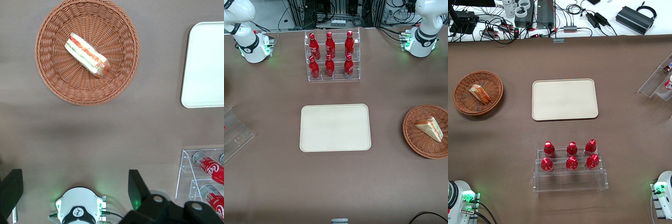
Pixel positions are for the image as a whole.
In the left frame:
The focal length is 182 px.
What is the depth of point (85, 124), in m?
0.632
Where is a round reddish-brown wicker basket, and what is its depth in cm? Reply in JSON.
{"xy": [61, 79], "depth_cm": 56.9}
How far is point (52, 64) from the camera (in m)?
0.550
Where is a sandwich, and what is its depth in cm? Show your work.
Location: (86, 54)
Opposite edges: (80, 63), (93, 47)
Size in pixels = √((93 - 80)² + (63 - 47)²) = 21 px
True size ≈ 5.1 cm
Distance from the camera = focal length × true size / size in pixels = 182 × 5.1 / 21 = 44.2 cm
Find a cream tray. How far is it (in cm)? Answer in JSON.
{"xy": [213, 65], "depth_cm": 58.0}
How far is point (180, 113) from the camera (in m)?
0.630
